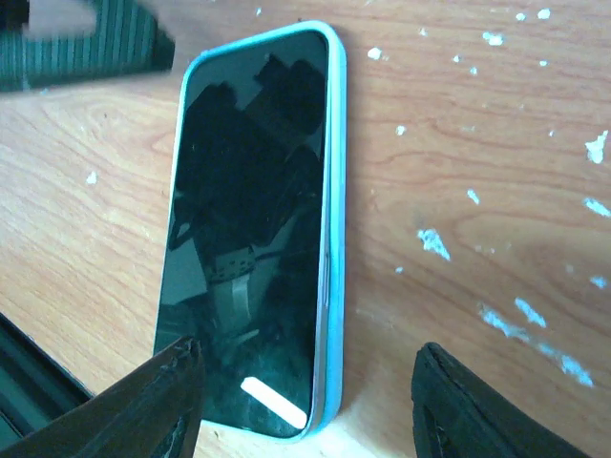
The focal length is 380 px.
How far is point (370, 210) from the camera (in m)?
0.13
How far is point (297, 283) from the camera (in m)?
0.13
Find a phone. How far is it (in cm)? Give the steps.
Location: (253, 279)
Endpoints: (246, 429), (257, 35)
Size in pixels = √((257 − 246)² + (429 − 35)²) = 394 px
Real size ≈ 15.1 cm
Depth = focal length × real size / size in pixels = 380 × 15.1 / 394 = 14.6 cm
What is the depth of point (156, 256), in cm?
17.5
